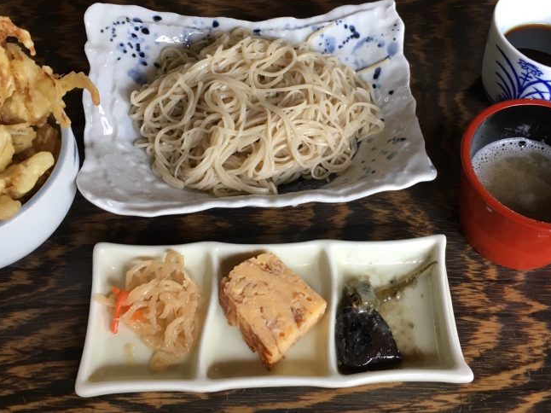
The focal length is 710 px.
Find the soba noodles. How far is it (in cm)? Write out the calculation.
Position in the image: (251, 114)
Edges: (133, 118), (379, 111)
Span in pixels = √((379 − 133)² + (118 − 111)²) = 246 px
Real span ≈ 16.1 cm
Depth = focal length × real span / span in pixels = 710 × 16.1 / 246 = 46.5 cm
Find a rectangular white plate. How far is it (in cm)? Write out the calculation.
Position in the image: (308, 351)
Edges: (86, 338), (451, 307)
Span in pixels = √((451 − 86)² + (338 − 307)²) = 366 px
Real span ≈ 19.5 cm
Depth = focal length × real span / span in pixels = 710 × 19.5 / 366 = 37.8 cm
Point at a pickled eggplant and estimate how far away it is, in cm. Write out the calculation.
Position in the image: (368, 325)
Edges: (350, 372), (424, 263)
Span in pixels = √((424 − 350)² + (372 − 263)²) = 132 px
Real span ≈ 6.9 cm
Depth = focal length × real span / span in pixels = 710 × 6.9 / 132 = 37.1 cm
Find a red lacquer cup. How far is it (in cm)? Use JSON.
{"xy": [522, 229], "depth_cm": 37.3}
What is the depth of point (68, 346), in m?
0.381
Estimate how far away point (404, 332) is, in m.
0.385
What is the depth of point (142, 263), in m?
0.394
